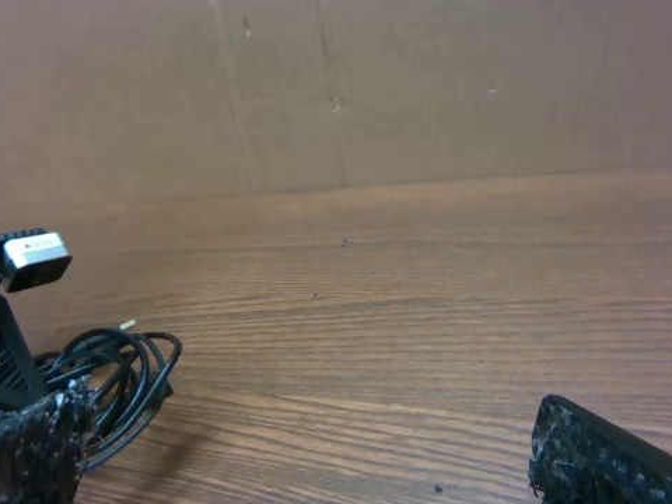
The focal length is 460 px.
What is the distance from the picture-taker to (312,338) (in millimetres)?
382

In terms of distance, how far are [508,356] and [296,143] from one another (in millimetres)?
420

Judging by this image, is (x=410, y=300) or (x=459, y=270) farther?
(x=459, y=270)

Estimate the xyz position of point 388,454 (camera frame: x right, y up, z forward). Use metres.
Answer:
(0.032, -0.124, 0.279)

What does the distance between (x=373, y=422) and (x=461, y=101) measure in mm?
412

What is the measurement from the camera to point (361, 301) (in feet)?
1.363

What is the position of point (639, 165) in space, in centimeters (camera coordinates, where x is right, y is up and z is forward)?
(35.7, 10.2, 54.8)

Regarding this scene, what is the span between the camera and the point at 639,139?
0.534 m

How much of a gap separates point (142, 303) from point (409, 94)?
1.312 ft

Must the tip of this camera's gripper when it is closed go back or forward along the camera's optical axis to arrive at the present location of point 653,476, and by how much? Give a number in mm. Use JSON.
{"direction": "back", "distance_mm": 29}

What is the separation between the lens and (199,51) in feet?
1.975

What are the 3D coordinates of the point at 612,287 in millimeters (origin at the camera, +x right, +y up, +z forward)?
(224, -29, 377)

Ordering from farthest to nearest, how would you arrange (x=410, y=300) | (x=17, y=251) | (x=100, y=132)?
1. (x=100, y=132)
2. (x=410, y=300)
3. (x=17, y=251)

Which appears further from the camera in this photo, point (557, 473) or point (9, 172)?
point (9, 172)

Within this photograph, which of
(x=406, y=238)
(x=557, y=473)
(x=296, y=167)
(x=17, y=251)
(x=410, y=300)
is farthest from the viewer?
(x=296, y=167)

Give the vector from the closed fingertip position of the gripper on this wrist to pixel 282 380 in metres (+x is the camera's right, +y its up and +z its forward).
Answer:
(-0.037, -0.063, 0.251)

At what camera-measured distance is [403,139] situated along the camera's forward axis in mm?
599

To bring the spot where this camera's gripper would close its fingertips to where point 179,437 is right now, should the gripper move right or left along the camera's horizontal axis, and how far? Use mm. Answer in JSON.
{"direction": "left", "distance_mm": 105}

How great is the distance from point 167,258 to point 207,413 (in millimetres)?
273

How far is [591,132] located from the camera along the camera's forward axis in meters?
0.542

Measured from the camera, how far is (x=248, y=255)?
524 millimetres

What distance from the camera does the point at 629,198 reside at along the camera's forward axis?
49.5cm

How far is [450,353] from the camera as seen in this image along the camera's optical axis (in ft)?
1.127

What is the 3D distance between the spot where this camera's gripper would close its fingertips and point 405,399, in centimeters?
23.4

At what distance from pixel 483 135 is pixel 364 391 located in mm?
385

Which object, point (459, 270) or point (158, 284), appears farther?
point (158, 284)

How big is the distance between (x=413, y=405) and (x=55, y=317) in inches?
15.59
